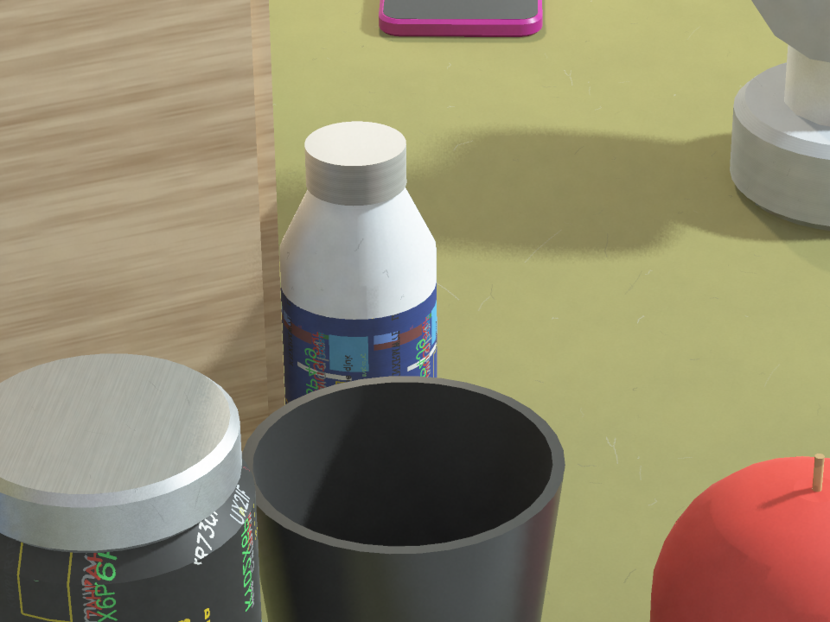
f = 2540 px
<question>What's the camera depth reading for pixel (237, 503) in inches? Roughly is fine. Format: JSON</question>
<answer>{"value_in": 22}</answer>
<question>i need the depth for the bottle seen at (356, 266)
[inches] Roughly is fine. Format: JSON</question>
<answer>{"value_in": 29}</answer>
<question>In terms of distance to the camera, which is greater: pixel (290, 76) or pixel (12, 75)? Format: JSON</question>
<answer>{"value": "pixel (290, 76)"}</answer>
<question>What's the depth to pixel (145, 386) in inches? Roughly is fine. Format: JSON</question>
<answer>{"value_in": 22}</answer>
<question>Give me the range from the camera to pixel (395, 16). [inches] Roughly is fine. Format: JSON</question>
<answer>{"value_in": 43}</answer>
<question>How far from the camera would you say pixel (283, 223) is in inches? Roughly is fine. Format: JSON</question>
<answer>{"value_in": 38}</answer>
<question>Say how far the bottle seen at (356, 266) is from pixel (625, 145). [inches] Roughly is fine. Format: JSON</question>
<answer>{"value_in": 11}</answer>
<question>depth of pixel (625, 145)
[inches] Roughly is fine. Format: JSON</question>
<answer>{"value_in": 40}</answer>
